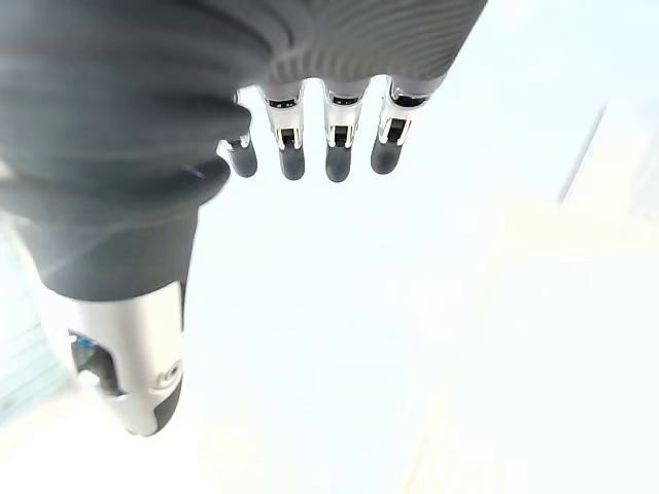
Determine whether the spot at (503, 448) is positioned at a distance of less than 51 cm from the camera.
yep
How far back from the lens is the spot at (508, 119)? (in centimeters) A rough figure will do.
approximately 51 cm
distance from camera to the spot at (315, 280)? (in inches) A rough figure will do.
approximately 26 in
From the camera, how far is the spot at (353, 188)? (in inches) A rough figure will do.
approximately 23 in
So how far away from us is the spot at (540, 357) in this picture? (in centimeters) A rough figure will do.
approximately 24 cm
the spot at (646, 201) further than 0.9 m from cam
nope
